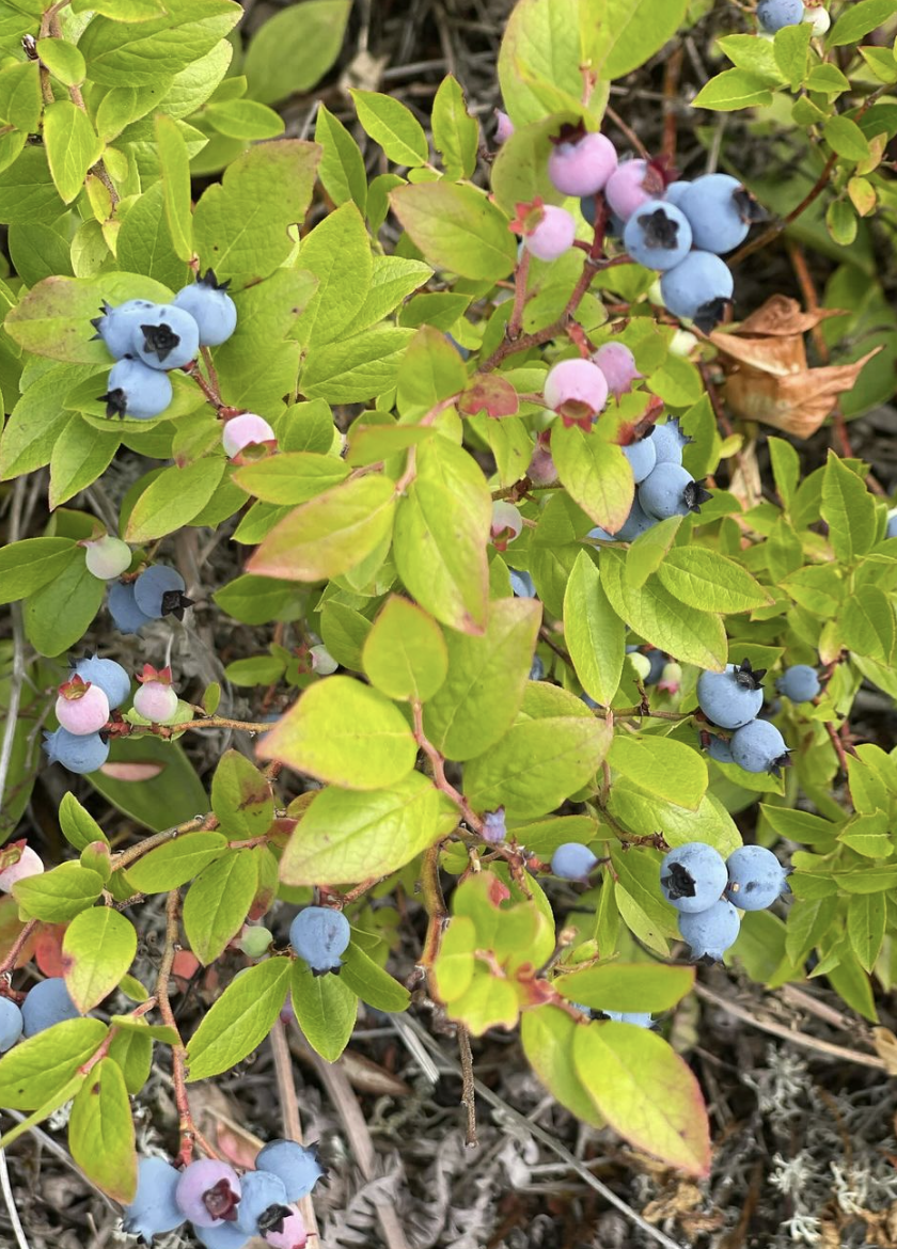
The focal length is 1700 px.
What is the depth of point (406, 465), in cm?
20.3
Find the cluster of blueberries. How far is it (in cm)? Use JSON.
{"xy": [160, 344], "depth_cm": 20.3}
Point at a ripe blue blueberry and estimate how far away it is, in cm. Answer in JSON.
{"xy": [698, 288], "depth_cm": 19.4}
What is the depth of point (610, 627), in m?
0.241
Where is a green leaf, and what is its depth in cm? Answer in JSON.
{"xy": [446, 535], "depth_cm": 19.6}
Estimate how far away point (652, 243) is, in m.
0.190
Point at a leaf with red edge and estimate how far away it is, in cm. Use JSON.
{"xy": [645, 1093], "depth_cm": 18.9}
